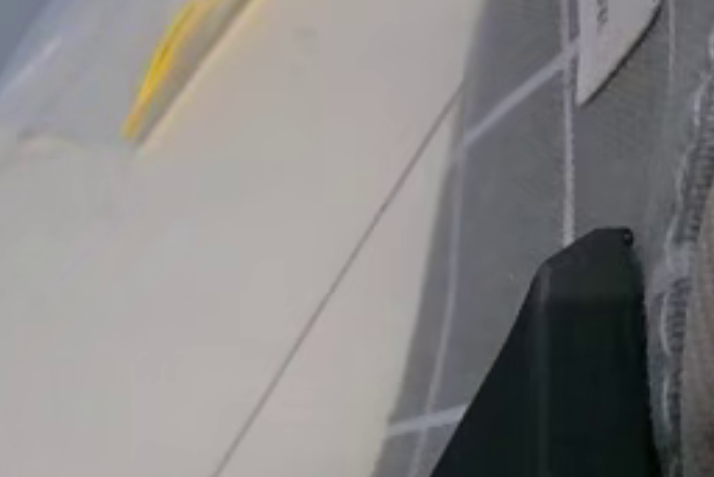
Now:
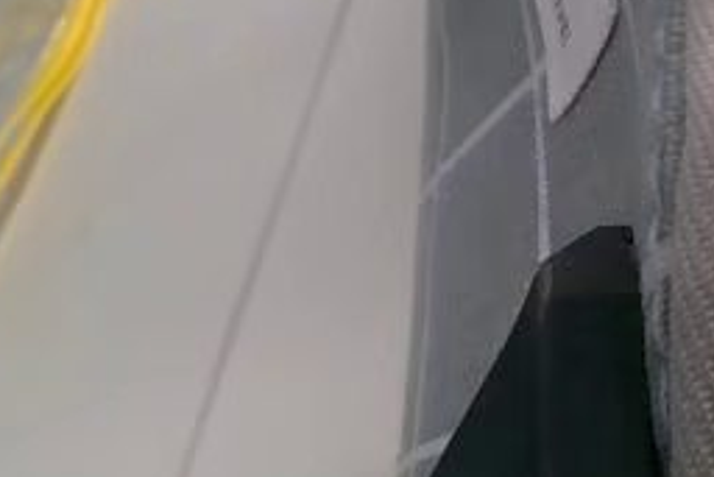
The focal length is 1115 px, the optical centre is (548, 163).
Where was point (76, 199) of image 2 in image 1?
[308, 3]
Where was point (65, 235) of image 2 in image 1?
[291, 33]
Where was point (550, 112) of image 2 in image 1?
moved
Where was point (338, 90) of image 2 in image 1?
out of view
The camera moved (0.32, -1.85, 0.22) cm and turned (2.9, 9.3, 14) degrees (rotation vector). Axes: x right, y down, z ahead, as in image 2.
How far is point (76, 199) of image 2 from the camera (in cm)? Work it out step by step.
In image 1: (308, 3)
Lens distortion: small
Corrected for the turn = (308, 3) rotated by (-2.9, -9.3, -14) degrees = (86, 141)
Parallax in y = 141 - 199 = -58 px
Pixels from centre = 141 - 163 = -22 px
Depth = (focal length · move down - pixels from centre · move ahead) / parallax = (1115 · (-1.85) - (-22) · 0.22) / (-58) = (-2062.75 - (-4.84)) / (-58) = -2057.91 / (-58) = 35.5 cm
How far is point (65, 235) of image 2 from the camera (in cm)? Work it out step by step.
In image 1: (291, 33)
Lens distortion: small
Corrected for the turn = (291, 33) rotated by (-2.9, -9.3, -14) degrees = (75, 176)
Parallax in y = 176 - 235 = -59 px
Pixels from centre = 176 - 163 = 13 px
Depth = (focal length · move down - pixels from centre · move ahead) / parallax = (1115 · (-1.85) - 13 · 0.22) / (-59) = (-2062.75 - 2.86) / (-59) = -2065.61 / (-59) = 35.0 cm
